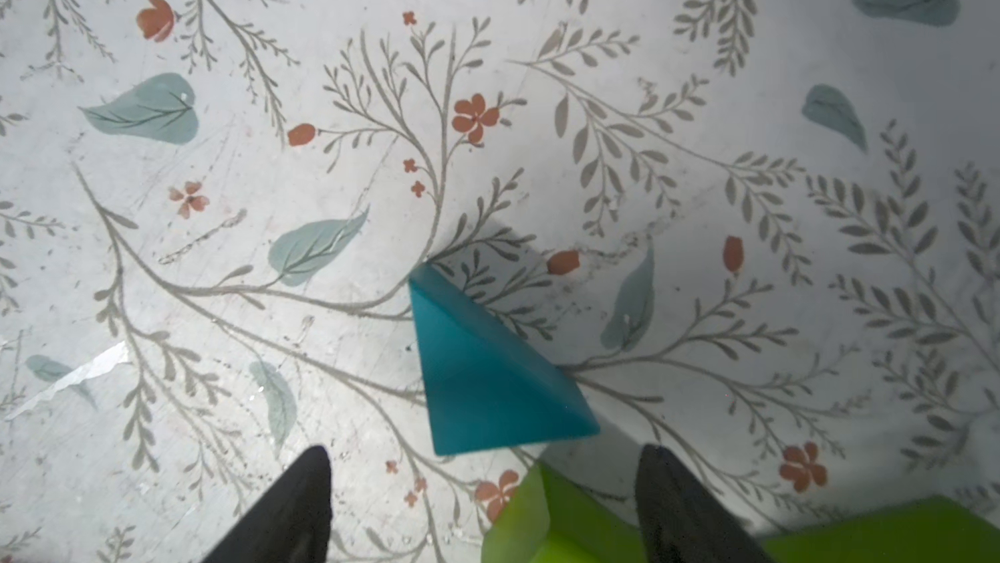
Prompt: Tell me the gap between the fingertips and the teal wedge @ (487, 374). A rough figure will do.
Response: Something like 2 cm.

